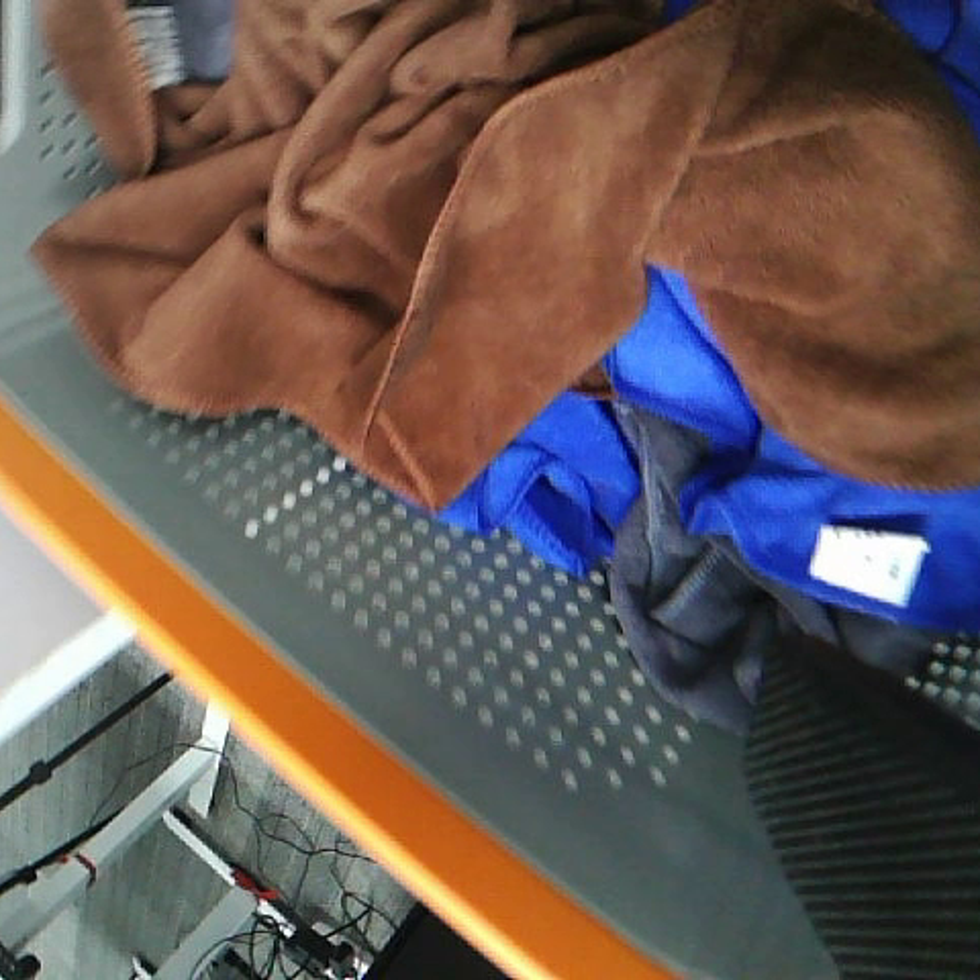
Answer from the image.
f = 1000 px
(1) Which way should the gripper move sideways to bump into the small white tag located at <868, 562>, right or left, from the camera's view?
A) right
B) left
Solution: A) right
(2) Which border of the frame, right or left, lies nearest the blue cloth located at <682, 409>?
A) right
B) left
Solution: A) right
